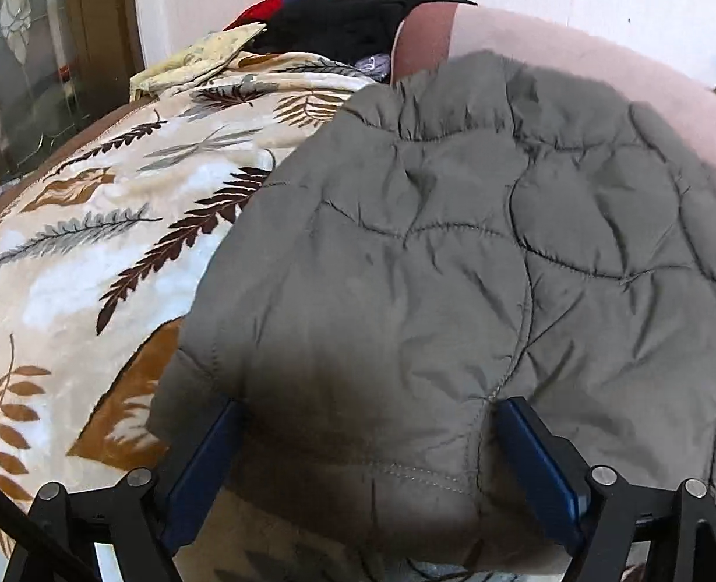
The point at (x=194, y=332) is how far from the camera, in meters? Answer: 0.113 meters from the camera.
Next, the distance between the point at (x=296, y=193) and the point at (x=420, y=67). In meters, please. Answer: I'd say 0.514 meters.
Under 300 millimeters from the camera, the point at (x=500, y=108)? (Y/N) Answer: Y.
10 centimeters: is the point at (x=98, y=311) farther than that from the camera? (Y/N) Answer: Y.
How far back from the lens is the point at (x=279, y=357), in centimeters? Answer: About 10.7 centimeters.
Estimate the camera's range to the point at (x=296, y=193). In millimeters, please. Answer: 163 millimeters, roughly.
